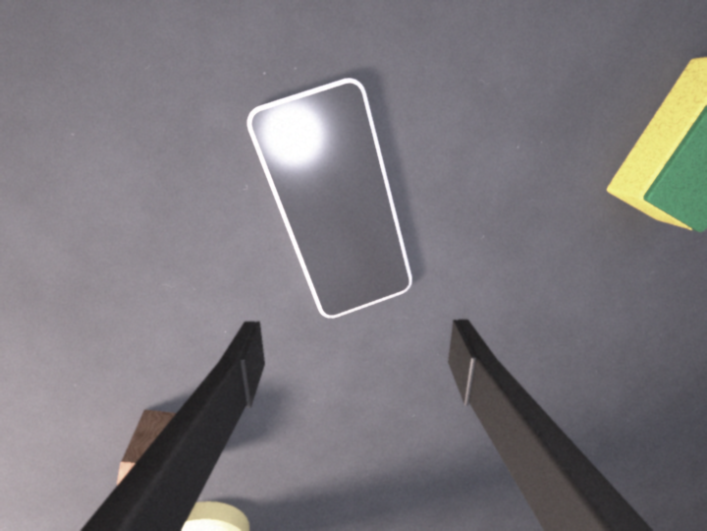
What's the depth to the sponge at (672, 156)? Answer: 259 millimeters
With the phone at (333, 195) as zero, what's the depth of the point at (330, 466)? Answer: 111 millimeters
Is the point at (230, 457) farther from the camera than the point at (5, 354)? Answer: yep
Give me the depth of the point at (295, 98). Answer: 225 millimeters
